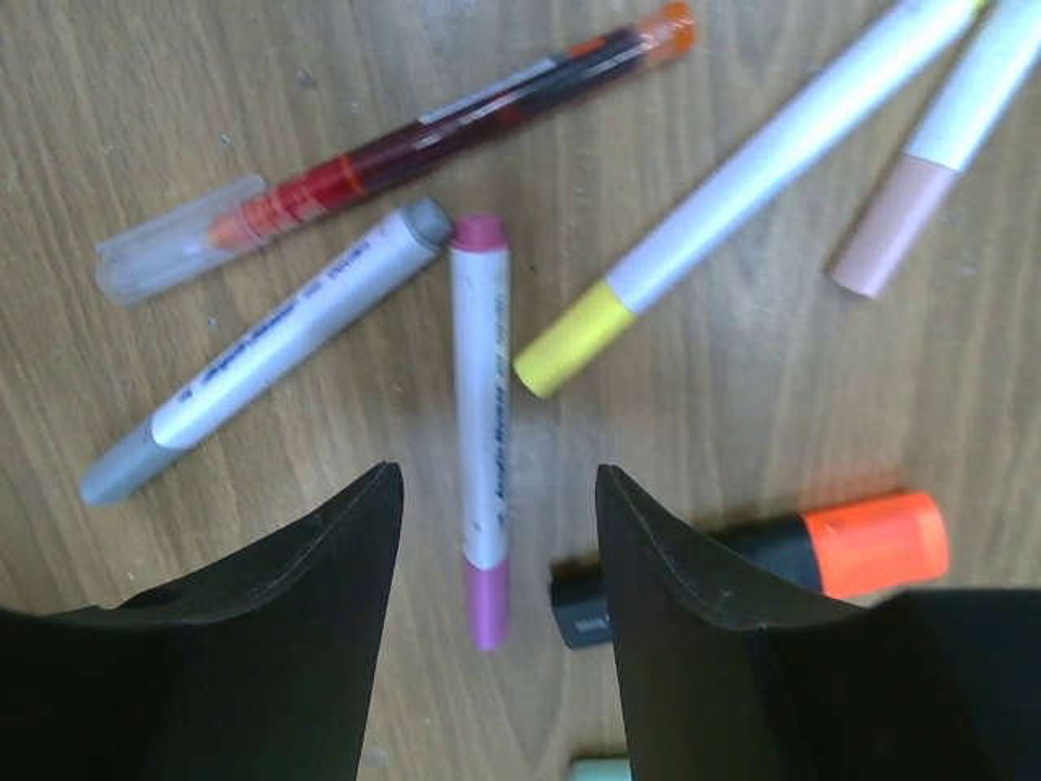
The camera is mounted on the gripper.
What's the grasp width for the pink marker at <479, 244>? Answer: 12 mm
What is the depth value of the pink marker at <479, 244>? Answer: 141 mm
